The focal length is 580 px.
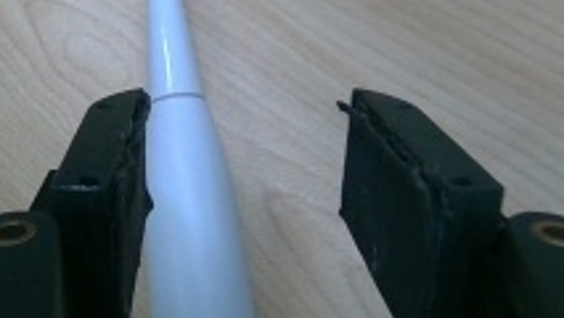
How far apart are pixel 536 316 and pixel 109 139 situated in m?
0.056

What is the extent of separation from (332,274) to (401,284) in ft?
0.243

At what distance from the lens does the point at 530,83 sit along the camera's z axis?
0.174 metres

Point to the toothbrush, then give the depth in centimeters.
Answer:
[173,64], 16.0 centimeters

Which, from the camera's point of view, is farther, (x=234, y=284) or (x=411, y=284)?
(x=234, y=284)

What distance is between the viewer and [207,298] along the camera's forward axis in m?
0.141

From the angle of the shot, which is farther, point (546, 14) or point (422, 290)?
point (546, 14)

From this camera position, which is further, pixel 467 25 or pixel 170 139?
pixel 467 25

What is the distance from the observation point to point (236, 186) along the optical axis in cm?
16.2

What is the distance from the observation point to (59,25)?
0.170 meters

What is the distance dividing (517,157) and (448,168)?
0.100 m

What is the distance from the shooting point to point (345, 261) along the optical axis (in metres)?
0.160

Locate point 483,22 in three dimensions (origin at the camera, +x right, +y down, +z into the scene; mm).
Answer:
(59, -41, 178)

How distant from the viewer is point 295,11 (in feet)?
0.575

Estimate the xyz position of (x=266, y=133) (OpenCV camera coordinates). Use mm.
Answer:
(-5, -7, 166)

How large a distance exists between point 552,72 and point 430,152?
0.112 metres

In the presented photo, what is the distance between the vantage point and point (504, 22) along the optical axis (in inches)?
7.02

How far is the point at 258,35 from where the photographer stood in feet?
0.567
